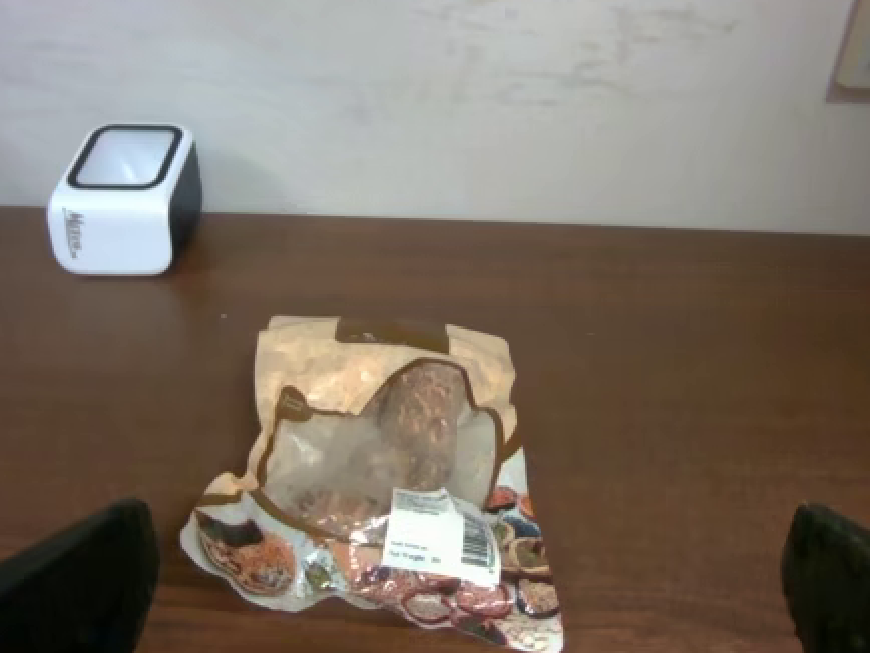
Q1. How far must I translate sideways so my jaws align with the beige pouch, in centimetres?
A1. left 4.7 centimeters

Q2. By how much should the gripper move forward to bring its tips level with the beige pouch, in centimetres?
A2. 21.9 centimeters

